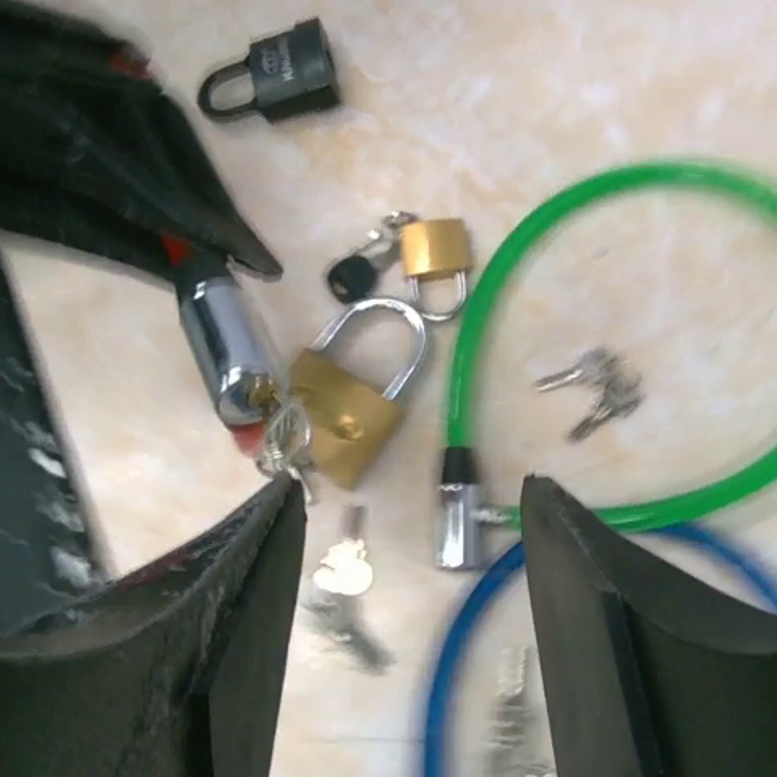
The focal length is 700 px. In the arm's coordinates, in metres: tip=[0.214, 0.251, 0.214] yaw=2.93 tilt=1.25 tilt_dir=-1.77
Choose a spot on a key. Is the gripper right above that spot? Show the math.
Key: pixel (596, 363)
Where the gripper would land: (436, 594)
Gap right in the picture ≈ 0.082 m
Gap up in the picture ≈ 0.112 m
Picture right, in the arm's axes = (cos(yaw), sin(yaw)) = (cos(2.93), sin(2.93)) = (-0.978, 0.210)
Picture up, in the arm's axes = (-sin(yaw), cos(yaw)) = (-0.210, -0.978)
Move = gap right · picture right + gap up · picture up = 0.082 · (-0.978, 0.210) + 0.112 · (-0.210, -0.978) = (-0.104, -0.092) m
Target = tip + move = (0.214, 0.251) + (-0.104, -0.092) = (0.110, 0.159) m
Length of the move = √((-0.104)² + (-0.092)²) = 0.139 m
Lined up (within 0.02 m)? 0.139 ≥ 0.02, so no
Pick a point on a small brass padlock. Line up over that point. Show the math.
Small brass padlock: pixel (353, 411)
Where the gripper would land: (436, 594)
Gap right in the picture ≈ -0.041 m
Gap up in the picture ≈ 0.087 m
Picture right, in the arm's axes = (cos(yaw), sin(yaw)) = (cos(2.93), sin(2.93)) = (-0.978, 0.210)
Picture up, in the arm's axes = (-sin(yaw), cos(yaw)) = (-0.210, -0.978)
Move = gap right · picture right + gap up · picture up = -0.041 · (-0.978, 0.210) + 0.087 · (-0.210, -0.978) = (0.022, -0.094) m
Target = tip + move = (0.214, 0.251) + (0.022, -0.094) = (0.236, 0.157) m
Length of the move = √(0.022² + (-0.094)²) = 0.097 m
Lined up to begin with (within 0.02 m)? 0.097 ≥ 0.02, so no
